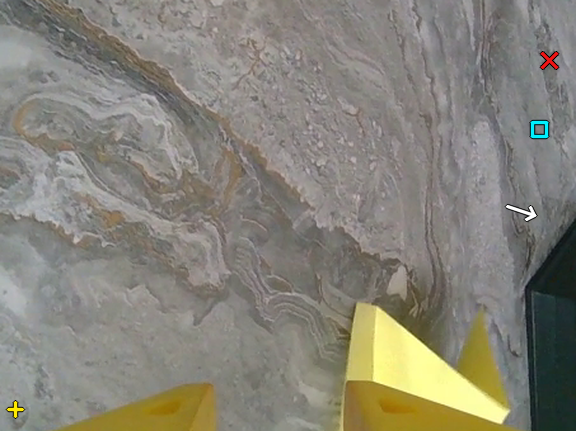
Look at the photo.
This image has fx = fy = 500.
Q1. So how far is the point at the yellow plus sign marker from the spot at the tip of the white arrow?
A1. 400 millimetres

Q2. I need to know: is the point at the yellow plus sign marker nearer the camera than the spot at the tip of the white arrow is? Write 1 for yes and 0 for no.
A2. 1

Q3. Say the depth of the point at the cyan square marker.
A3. 398 millimetres

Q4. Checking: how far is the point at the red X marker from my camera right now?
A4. 395 millimetres

